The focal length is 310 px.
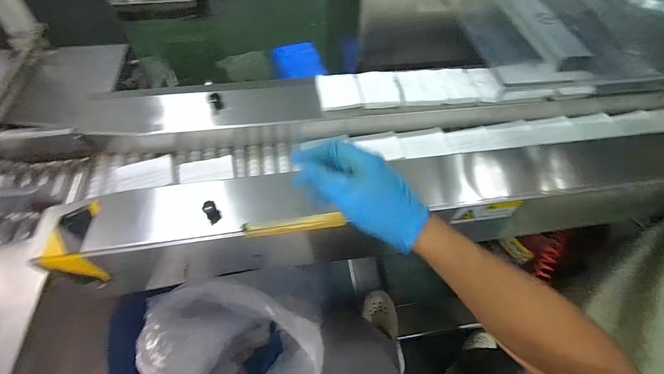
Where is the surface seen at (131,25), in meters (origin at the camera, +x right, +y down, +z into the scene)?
(-1.299, -1.041, 2.033)

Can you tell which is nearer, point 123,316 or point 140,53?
point 123,316

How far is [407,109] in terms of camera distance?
1.947 ft

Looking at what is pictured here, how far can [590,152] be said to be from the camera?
0.81m

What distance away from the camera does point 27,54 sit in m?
0.67

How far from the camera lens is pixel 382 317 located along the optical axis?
100.6 centimetres

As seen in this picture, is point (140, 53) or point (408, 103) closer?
point (408, 103)

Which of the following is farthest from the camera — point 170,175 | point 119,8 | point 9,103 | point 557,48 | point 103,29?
point 119,8

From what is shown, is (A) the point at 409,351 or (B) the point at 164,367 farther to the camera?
(A) the point at 409,351

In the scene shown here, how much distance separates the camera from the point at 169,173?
1.766 ft

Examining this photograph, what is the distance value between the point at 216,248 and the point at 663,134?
37.36 inches

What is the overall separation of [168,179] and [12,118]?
1.285 ft

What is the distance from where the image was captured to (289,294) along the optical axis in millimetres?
869

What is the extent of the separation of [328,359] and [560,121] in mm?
665

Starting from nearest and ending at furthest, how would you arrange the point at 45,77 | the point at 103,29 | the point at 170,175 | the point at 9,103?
the point at 170,175, the point at 9,103, the point at 45,77, the point at 103,29

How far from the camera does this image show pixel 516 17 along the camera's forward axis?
330 mm

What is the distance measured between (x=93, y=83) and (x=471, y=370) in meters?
1.47

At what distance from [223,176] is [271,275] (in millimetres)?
403

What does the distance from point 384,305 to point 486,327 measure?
70.2 centimetres

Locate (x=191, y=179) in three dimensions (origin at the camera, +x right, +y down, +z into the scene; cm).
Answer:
(-23.9, -1.3, 53.6)

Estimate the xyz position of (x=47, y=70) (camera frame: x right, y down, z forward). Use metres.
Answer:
(-0.649, -0.266, 0.717)

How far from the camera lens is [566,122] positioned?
0.64 m

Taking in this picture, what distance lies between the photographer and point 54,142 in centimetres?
56.0
